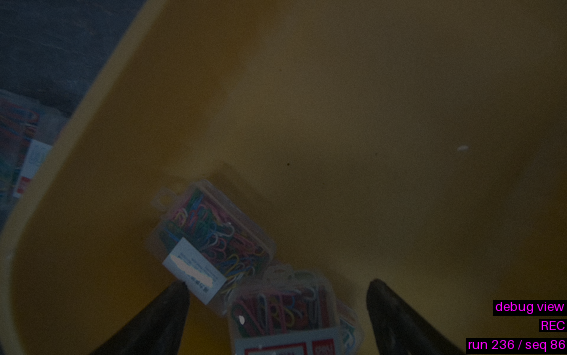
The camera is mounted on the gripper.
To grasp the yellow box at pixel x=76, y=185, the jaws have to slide left.
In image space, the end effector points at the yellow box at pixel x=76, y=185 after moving up.
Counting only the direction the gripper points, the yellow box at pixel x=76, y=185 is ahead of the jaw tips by 1.2 cm.
